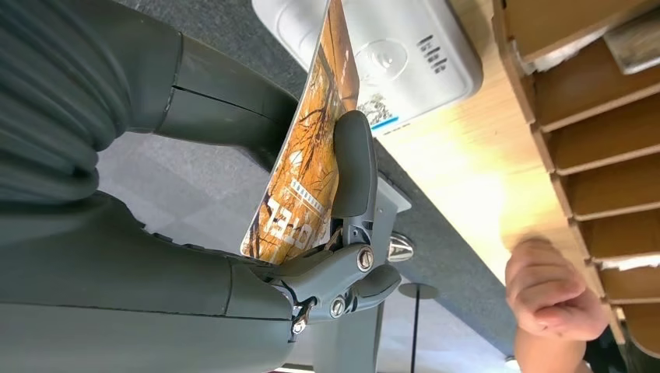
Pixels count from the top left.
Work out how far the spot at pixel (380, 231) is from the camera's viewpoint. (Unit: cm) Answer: It's roughly 149.1 centimeters from the lens.
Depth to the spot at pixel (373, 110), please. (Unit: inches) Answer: Approximately 9.2 inches.
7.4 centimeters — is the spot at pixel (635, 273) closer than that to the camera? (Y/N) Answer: N
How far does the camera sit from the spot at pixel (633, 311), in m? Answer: Estimated at 0.187 meters.
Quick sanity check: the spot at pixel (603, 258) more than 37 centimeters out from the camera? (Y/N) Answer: N
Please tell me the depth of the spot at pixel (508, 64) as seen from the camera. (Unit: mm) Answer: 143 millimeters or so.
